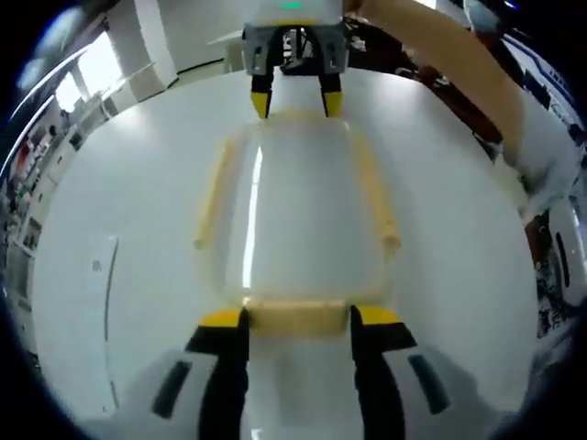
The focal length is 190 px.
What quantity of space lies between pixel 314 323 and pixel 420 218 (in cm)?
13.3

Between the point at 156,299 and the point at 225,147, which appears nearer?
the point at 156,299

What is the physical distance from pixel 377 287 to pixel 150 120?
0.483 metres

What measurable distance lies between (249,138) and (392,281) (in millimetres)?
212

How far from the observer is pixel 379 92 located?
28.7cm

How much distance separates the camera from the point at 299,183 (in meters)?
0.178

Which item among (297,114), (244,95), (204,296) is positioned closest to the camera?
(204,296)

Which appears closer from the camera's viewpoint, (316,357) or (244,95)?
(316,357)

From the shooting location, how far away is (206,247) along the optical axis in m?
0.150

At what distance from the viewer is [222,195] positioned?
0.175m

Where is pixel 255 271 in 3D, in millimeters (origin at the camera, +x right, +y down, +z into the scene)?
(-32, 39, 140)

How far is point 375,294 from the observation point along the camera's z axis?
5.07 inches

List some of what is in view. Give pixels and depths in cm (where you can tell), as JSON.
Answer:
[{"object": "white table", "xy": [119, 275]}, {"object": "translucent lid", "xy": [298, 211], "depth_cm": 16.4}]

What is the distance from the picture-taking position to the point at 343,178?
18.0 cm

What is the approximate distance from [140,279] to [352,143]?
0.269 metres

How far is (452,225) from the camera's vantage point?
0.501 ft

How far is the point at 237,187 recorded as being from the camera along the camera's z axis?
17.9 cm

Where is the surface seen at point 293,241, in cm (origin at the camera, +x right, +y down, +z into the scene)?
(-0.3, 1.7, 15.1)
